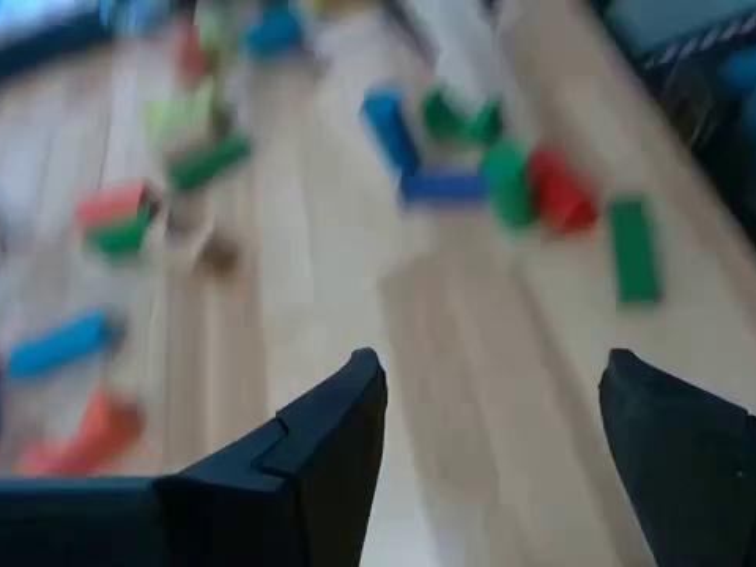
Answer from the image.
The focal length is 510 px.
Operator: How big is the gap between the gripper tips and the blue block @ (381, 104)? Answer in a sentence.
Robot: Distance is 11.5 inches.
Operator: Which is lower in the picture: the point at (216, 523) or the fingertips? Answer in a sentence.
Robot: The point at (216, 523) is lower in the picture.
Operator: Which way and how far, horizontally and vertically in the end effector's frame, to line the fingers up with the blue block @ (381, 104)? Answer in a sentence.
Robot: Shift 2.2 inches left and 2.2 inches up.
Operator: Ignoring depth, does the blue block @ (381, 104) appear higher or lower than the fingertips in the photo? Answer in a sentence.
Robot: In the photo, the blue block @ (381, 104) appears higher than the fingertips.
